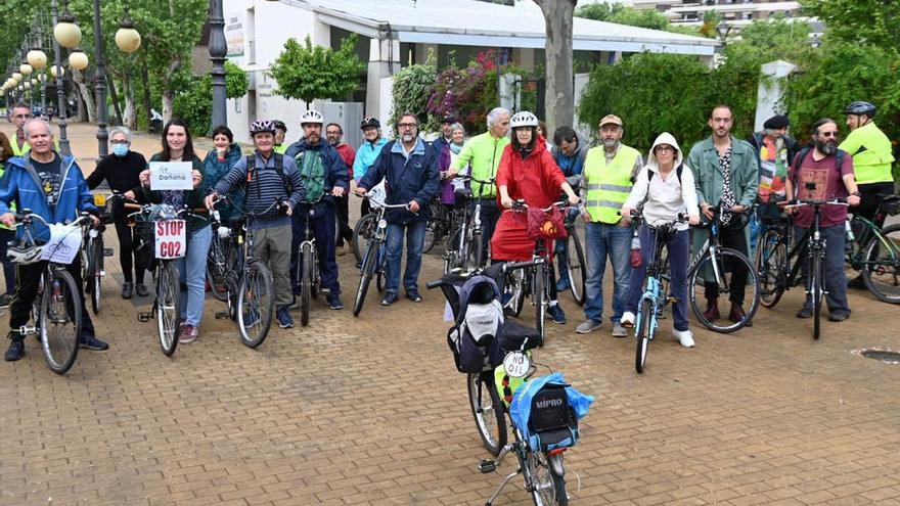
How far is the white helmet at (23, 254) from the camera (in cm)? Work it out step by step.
Endpoints: (6, 254), (41, 254)
Physical size ~ 26.9 cm
Size in pixels = 41 - 6 = 35 px
Focal length ~ 910 px
Depth = focal length * physical size / size in pixels = 910 * 26.9 / 35 = 699.4 cm
